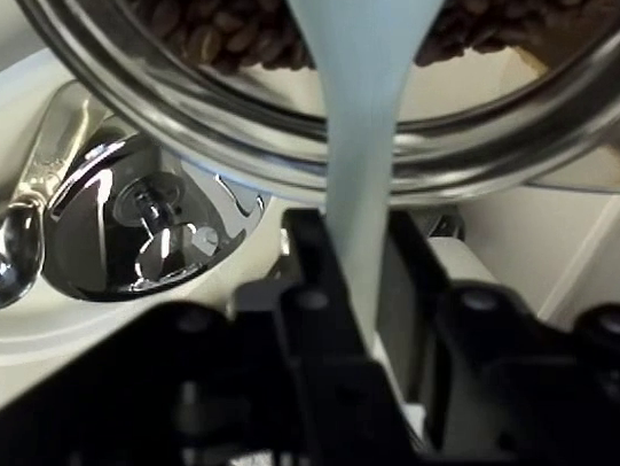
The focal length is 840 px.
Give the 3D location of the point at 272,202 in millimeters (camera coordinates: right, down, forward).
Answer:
(-24, -19, 515)

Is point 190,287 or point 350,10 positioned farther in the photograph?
point 190,287

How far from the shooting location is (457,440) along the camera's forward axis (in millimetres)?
126

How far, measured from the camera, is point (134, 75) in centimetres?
16.2

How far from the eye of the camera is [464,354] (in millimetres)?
119

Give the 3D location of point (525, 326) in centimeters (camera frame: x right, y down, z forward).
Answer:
(3.0, 1.3, 12.8)

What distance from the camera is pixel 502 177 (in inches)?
7.30

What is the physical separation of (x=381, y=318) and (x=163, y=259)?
0.929 feet

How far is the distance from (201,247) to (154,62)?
0.282 meters

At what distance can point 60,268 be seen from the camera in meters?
0.395

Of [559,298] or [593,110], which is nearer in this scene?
[593,110]

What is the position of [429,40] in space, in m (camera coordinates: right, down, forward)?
(0.031, -0.050, 0.223)

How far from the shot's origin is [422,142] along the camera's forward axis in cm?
18.6

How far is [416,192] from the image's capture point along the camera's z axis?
19.1cm

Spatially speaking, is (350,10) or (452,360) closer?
(452,360)

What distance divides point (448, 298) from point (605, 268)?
428mm

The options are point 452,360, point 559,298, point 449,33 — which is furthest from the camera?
point 559,298

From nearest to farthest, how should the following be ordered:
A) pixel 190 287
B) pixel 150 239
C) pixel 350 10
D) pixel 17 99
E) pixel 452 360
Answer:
1. pixel 452 360
2. pixel 350 10
3. pixel 17 99
4. pixel 150 239
5. pixel 190 287

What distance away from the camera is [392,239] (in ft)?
0.513

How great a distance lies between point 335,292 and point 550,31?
13.4 centimetres

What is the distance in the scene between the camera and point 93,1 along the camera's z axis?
153mm

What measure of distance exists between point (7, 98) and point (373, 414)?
0.822 ft

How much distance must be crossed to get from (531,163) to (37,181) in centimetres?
23.3
